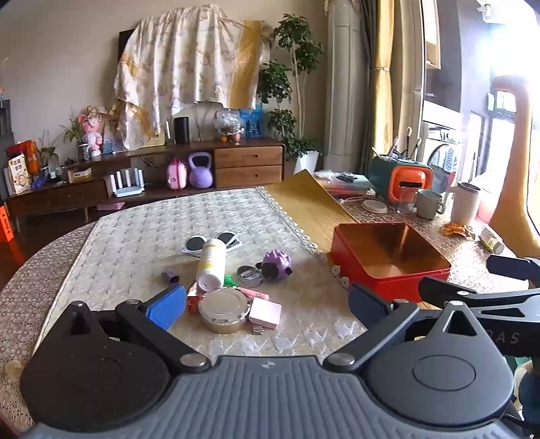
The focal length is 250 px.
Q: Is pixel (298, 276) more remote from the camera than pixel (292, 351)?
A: yes
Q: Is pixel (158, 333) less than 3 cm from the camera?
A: no
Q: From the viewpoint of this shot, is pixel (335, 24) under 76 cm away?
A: no
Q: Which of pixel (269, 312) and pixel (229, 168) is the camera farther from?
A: pixel (229, 168)
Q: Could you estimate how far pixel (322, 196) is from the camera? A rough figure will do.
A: 76 cm
